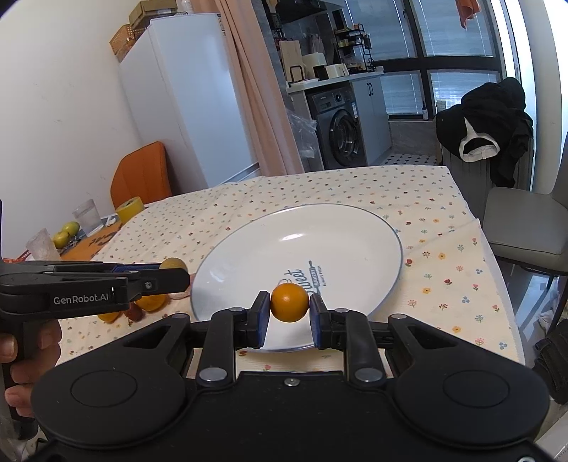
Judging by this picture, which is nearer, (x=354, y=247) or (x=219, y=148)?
(x=354, y=247)

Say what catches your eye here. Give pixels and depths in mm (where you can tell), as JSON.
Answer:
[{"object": "drinking glass", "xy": [87, 216]}, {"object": "small orange fruit", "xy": [289, 302], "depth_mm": 134}, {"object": "yellow tape roll", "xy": [131, 210], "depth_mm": 601}]

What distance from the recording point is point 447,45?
164.8 cm

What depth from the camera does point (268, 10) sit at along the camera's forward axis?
1.223 m

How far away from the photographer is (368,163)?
2218mm

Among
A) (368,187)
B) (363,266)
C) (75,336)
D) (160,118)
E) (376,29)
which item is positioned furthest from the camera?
(376,29)

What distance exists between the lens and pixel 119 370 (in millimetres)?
50

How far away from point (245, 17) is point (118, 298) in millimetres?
1422

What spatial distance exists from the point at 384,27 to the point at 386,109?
922 mm

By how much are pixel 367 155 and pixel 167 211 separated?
77.77 inches

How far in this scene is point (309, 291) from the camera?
0.831ft

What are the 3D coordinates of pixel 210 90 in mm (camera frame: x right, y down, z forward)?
(-368, -654, 1026)

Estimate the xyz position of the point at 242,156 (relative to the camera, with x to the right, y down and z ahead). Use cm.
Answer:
(-24.3, -38.6, 124.2)

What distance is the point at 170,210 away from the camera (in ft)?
1.928

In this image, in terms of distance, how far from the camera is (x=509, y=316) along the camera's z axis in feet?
0.517

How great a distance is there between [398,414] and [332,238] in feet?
0.850

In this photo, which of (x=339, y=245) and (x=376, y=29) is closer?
(x=339, y=245)

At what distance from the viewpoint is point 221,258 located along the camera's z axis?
0.972 feet
